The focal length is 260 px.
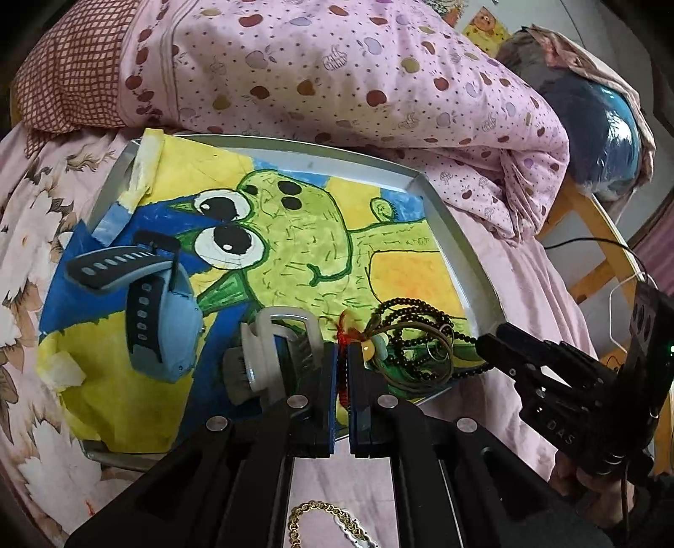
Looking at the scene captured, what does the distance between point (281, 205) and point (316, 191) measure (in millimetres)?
47

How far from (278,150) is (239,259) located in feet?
0.431

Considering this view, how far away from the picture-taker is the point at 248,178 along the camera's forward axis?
8.82 inches

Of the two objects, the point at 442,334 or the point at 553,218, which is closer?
the point at 442,334

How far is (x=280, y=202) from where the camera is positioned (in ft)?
0.748

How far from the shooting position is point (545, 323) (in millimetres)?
309

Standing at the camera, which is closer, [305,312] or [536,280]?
[305,312]

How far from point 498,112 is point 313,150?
0.752 ft

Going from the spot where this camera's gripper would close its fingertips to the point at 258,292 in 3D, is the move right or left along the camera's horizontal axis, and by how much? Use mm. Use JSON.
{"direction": "left", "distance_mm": 55}

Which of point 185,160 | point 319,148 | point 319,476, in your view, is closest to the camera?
point 319,476

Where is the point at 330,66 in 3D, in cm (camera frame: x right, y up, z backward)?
(-0.7, 18.9, -16.5)

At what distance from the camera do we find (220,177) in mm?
208

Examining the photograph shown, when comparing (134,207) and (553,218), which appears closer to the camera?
(134,207)

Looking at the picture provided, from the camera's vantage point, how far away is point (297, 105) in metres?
0.209

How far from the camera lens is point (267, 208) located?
0.217 meters

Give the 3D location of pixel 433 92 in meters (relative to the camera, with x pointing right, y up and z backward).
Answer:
(0.096, 0.193, -0.195)

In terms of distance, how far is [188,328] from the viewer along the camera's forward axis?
4.84 inches

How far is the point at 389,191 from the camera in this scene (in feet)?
0.998

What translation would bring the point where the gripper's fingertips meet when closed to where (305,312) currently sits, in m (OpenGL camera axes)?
(-0.019, 0.018, -0.018)

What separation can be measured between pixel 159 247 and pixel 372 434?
0.104 metres

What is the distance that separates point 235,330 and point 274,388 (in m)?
0.055

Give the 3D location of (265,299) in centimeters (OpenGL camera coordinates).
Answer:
(-5.0, -1.0, -17.4)

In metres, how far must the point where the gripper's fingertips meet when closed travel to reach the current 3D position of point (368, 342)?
0.045

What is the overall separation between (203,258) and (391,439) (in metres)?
0.166

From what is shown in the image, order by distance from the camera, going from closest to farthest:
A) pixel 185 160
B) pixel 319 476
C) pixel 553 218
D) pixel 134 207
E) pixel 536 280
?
pixel 319 476 < pixel 134 207 < pixel 185 160 < pixel 536 280 < pixel 553 218

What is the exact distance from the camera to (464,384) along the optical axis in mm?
205

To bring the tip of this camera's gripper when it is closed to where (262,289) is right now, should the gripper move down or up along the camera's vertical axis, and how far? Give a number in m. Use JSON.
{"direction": "up", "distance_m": 0.031}
